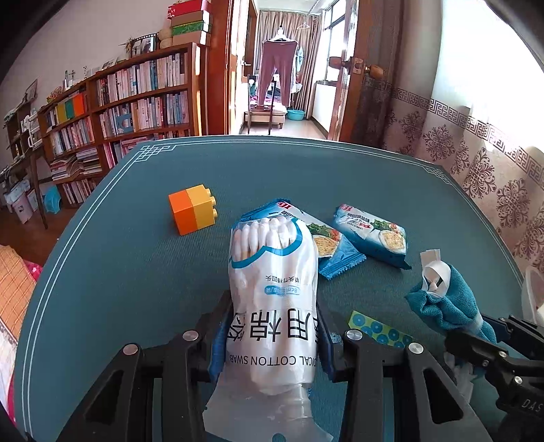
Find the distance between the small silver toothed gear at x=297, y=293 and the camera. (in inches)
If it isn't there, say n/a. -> n/a
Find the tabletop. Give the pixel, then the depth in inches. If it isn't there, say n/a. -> x=136, y=266, 6.7 in
